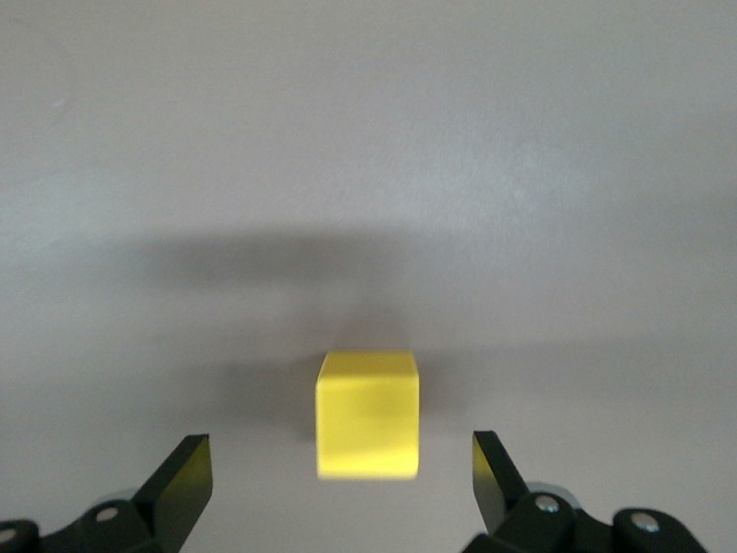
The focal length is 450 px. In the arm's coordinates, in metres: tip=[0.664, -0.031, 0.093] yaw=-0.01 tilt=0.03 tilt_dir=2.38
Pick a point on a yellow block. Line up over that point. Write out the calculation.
Yellow block: at (366, 394)
Spot straight below the gripper: (348, 401)
Error right in the picture ≈ 0.008 m
Error up in the picture ≈ 0.003 m
Picture right, in the arm's axes = (cos(yaw), sin(yaw)) = (cos(-0.01), sin(-0.01)) = (1.000, -0.010)
Picture up, in the arm's axes = (-sin(yaw), cos(yaw)) = (0.010, 1.000)
Move = error right · picture right + error up · picture up = 0.008 · (1.000, -0.010) + 0.003 · (0.010, 1.000) = (0.008, 0.003) m
New position = tip + move = (0.664, -0.031) + (0.008, 0.003) = (0.672, -0.028) m
Distance to move = √(0.008² + 0.003²) = 0.009 m
Lined up before the move (within 0.02 m)? 0.009 < 0.02, so yes
